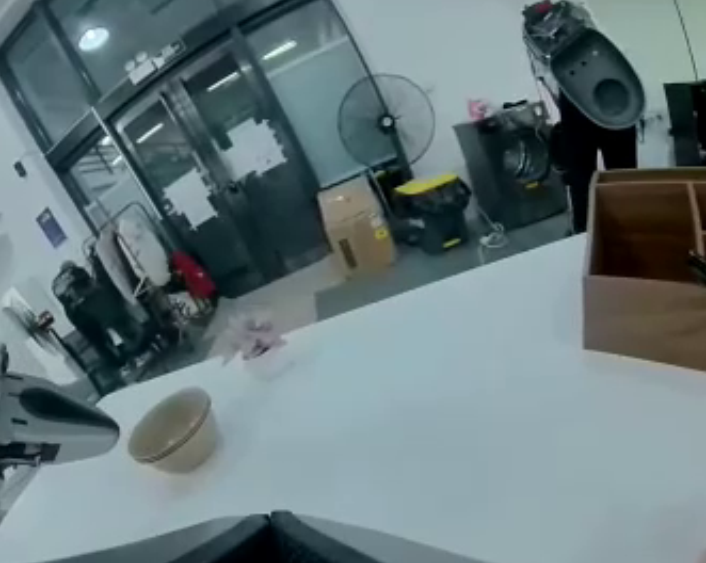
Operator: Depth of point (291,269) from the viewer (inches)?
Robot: Approximately 142.0 in
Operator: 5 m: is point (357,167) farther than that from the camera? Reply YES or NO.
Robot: NO
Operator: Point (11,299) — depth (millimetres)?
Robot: Approximately 2588 mm
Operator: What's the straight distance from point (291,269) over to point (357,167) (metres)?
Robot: Approximately 1.282 m
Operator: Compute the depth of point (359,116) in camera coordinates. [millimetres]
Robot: Approximately 3104 mm
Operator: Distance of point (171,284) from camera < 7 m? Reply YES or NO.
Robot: YES
